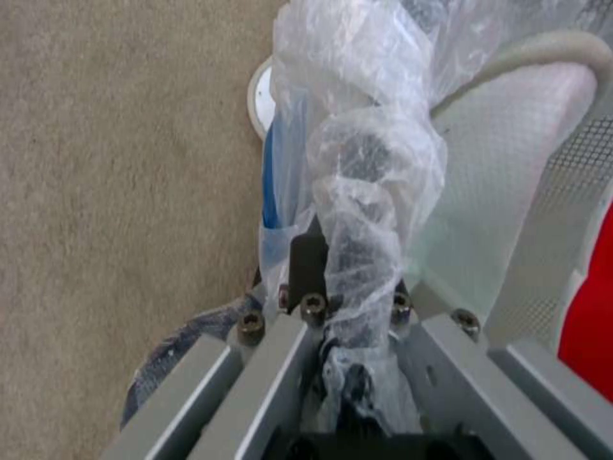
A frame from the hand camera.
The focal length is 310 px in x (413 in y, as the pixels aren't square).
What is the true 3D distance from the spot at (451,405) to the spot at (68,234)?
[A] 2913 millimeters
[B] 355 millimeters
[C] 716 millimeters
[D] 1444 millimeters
B
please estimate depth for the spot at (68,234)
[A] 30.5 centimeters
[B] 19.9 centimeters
A
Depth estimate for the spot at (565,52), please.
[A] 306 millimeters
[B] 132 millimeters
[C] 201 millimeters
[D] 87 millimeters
B
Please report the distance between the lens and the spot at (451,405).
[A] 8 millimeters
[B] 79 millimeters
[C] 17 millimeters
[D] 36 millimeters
B
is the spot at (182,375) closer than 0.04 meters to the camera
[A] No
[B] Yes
A
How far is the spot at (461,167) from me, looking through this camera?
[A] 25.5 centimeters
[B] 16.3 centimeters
B
